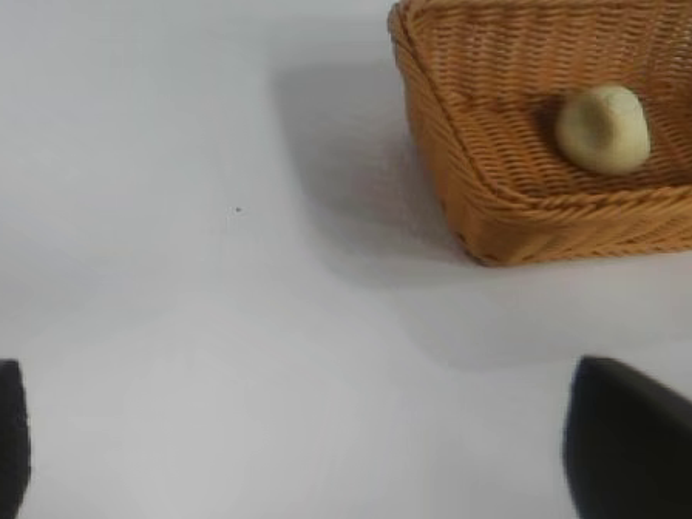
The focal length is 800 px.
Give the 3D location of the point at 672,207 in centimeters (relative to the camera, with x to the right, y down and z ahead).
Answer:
(16.9, -2.7, 42.5)

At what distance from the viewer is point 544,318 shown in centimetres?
47.5

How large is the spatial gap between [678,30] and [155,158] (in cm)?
37.2

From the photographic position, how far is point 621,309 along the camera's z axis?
489 mm

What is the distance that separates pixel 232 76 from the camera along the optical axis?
1.841 feet

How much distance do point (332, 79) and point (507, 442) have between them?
0.947 ft

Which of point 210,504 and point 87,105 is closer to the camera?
point 210,504

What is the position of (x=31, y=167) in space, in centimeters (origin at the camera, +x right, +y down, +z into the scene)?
(-19.2, -5.6, 48.0)

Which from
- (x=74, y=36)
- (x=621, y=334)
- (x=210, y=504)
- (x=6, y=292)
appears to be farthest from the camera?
(x=74, y=36)

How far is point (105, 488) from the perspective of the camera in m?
0.370

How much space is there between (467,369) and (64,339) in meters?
0.217

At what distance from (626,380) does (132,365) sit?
336 mm

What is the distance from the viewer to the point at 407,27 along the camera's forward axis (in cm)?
48.0

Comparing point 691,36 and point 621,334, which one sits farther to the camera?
point 691,36

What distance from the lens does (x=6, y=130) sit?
495mm

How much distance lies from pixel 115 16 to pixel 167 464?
1.151ft

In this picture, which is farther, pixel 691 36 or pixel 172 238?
pixel 691 36

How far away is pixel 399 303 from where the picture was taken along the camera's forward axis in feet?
1.521

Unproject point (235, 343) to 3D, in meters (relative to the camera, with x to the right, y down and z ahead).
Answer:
(-0.060, 0.046, 0.429)

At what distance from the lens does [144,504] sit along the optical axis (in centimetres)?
37.0

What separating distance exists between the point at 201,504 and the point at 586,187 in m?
0.314

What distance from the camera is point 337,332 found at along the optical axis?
0.445 metres

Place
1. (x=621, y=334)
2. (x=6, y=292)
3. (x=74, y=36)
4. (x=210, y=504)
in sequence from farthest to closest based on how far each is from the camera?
(x=74, y=36) → (x=621, y=334) → (x=6, y=292) → (x=210, y=504)
